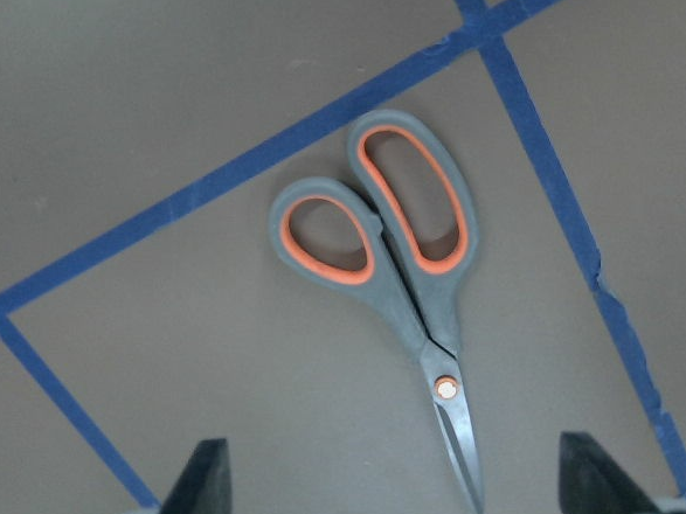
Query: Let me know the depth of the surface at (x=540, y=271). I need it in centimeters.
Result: 22.5 centimeters
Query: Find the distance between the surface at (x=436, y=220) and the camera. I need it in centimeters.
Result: 22.0 centimeters
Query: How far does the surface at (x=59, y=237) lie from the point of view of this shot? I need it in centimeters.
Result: 23.1 centimeters
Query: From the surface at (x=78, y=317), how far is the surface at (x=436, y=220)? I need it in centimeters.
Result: 16.3 centimeters
